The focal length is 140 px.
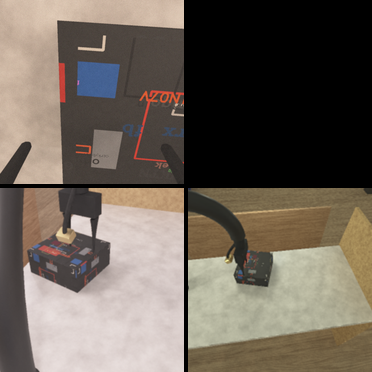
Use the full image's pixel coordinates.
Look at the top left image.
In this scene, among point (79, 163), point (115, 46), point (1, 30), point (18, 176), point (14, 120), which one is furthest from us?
point (18, 176)

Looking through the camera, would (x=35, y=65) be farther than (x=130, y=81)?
Yes

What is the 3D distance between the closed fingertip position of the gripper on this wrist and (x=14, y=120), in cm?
19.8

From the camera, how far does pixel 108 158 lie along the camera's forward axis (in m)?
0.136

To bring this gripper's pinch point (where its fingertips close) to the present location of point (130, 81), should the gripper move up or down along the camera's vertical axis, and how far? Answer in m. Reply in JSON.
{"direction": "up", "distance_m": 0.041}

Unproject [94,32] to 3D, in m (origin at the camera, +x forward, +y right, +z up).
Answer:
(0.091, 0.002, 0.038)

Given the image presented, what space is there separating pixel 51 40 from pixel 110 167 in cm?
16.1

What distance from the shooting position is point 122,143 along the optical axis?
0.418ft

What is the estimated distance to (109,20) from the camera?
0.171 metres

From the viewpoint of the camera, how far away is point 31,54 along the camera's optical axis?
7.60 inches

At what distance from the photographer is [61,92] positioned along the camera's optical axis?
4.33 inches

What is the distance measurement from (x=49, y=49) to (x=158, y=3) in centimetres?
13.9

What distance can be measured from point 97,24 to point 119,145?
100mm

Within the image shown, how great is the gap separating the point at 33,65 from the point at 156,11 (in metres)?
0.168

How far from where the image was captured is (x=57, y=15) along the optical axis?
0.172 metres

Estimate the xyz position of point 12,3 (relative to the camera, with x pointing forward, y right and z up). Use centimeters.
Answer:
(17.0, -9.3, 10.4)

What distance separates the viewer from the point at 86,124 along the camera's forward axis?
4.76 inches

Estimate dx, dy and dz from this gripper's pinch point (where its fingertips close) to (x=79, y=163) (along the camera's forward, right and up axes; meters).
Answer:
(0.049, -0.014, -0.036)

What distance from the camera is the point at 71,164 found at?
5.59 inches

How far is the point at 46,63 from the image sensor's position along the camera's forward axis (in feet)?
0.646

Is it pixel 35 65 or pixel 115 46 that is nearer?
pixel 115 46

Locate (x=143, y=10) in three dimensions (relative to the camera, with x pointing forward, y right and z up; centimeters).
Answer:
(16.6, 5.9, 9.3)

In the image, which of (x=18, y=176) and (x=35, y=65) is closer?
(x=35, y=65)

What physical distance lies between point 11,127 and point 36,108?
64 millimetres

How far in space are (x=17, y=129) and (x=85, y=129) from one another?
0.178 metres

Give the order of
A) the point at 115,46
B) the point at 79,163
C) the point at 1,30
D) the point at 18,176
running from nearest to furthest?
1. the point at 115,46
2. the point at 79,163
3. the point at 1,30
4. the point at 18,176

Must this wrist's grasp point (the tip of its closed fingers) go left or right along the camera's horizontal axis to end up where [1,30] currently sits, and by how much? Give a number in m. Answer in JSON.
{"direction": "left", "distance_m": 0.116}
